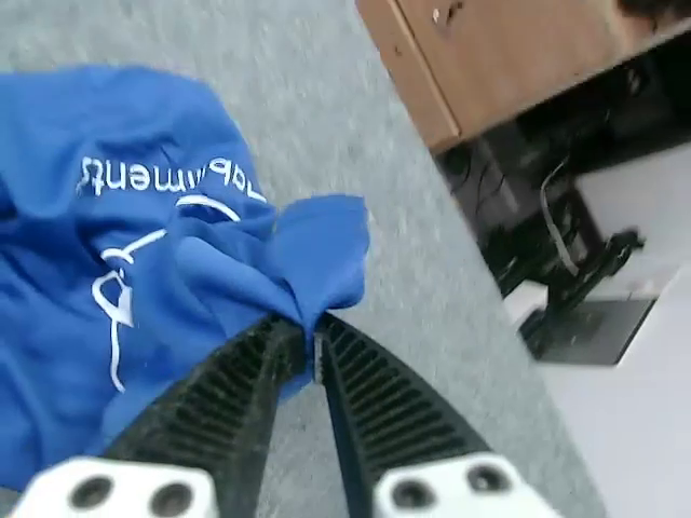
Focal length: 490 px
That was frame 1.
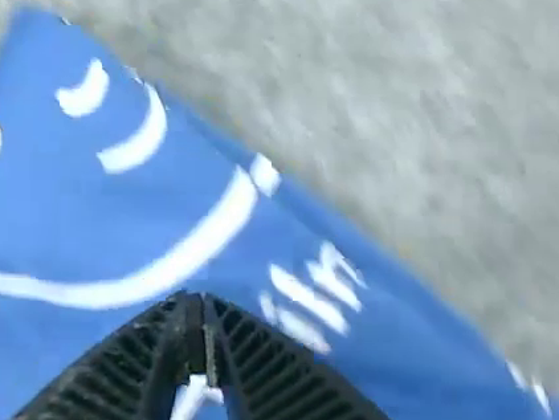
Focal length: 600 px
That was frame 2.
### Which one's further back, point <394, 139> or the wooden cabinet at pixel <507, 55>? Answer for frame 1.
the wooden cabinet at pixel <507, 55>

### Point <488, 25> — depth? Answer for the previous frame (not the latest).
around 109.2 cm

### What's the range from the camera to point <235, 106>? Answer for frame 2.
around 15.2 cm

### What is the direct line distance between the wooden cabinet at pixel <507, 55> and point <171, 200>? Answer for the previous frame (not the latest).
around 105.1 cm

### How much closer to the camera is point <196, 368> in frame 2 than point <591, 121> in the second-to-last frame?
141.0 cm

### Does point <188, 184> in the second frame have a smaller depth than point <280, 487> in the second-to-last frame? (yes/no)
yes

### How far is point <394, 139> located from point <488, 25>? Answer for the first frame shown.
around 85.6 cm

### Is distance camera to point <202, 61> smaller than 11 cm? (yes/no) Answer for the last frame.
no

